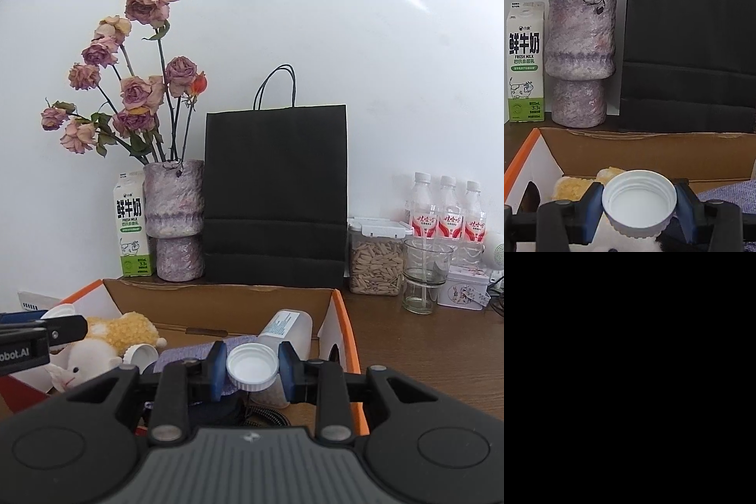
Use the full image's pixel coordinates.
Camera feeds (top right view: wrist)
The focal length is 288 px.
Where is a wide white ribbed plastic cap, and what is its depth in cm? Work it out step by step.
Location: (639, 208)
Edges: (639, 170), (639, 238)
Apparent span = 238 - 170 = 68 px
True span ~ 3.3 cm
Depth = focal length * true span / apparent span = 288 * 3.3 / 68 = 14.0 cm
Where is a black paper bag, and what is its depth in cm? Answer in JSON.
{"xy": [693, 54], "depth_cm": 49.2}
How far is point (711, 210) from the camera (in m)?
0.100
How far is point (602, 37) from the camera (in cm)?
48.4
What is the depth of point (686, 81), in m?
0.504
